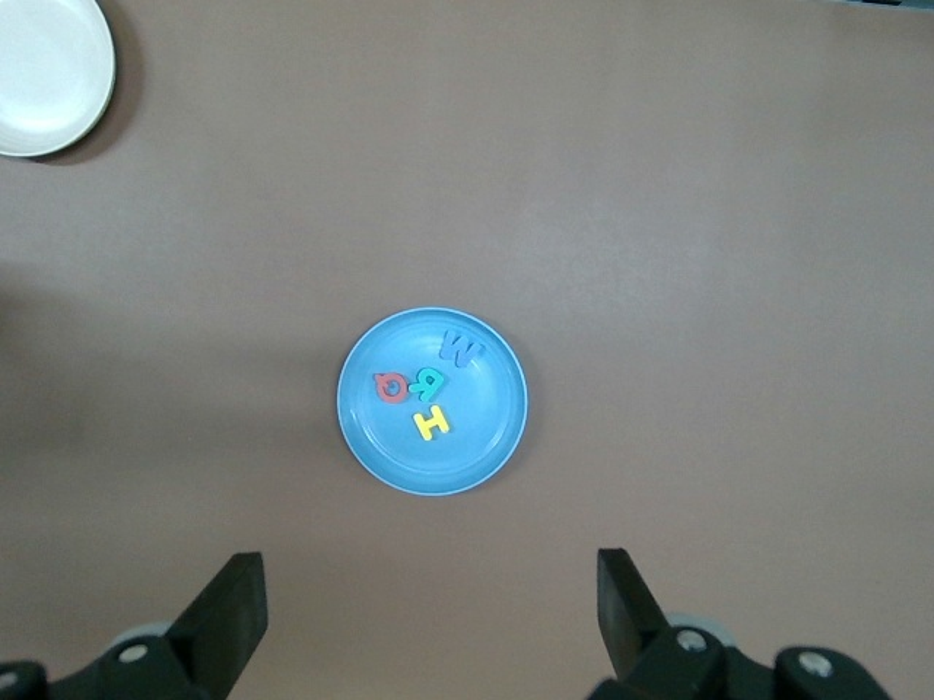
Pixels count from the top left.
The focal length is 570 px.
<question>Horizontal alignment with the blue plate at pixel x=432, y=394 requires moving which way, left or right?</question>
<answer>Left</answer>
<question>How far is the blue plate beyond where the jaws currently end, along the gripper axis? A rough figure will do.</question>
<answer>437 millimetres</answer>
